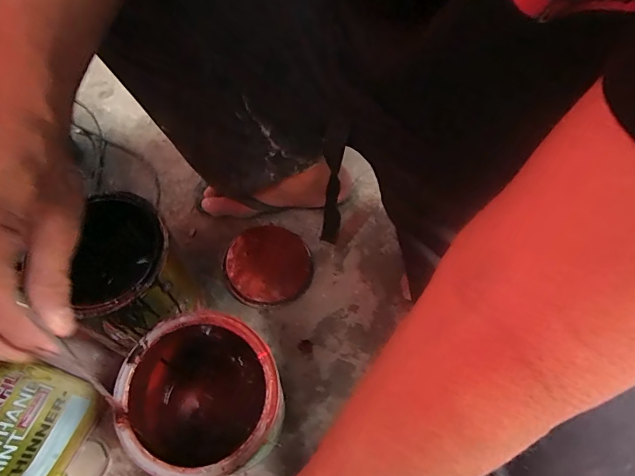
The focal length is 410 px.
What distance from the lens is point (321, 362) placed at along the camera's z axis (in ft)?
1.950

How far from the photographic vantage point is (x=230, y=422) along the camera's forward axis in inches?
20.67

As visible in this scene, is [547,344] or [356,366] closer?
[547,344]

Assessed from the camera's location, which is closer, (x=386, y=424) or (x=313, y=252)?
(x=386, y=424)

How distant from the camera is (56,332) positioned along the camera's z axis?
0.803ft

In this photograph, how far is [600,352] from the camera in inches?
4.79

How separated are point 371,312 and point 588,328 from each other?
528 mm

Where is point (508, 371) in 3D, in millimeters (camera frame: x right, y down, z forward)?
(64, 45, 138)

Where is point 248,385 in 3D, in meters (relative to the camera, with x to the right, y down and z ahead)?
(-0.098, 0.210, 0.553)

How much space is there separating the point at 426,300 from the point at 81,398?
478 mm

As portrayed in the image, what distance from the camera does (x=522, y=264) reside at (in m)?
0.136

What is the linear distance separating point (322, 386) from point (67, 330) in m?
0.397

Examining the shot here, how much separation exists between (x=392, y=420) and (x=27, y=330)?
218mm

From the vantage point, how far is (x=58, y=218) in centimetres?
24.8

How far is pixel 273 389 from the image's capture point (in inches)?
15.34

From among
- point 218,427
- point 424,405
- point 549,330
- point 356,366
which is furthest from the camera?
point 356,366

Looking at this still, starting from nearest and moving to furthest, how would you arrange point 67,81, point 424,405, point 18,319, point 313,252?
point 424,405
point 18,319
point 67,81
point 313,252

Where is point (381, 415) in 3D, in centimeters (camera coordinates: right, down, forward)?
(2.9, 8.3, 18.5)

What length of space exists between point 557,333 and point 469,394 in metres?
0.039

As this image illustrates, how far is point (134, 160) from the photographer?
0.782 m

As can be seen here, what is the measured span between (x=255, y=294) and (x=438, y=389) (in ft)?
1.623

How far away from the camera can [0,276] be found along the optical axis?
21.6 cm

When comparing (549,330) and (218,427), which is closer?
(549,330)
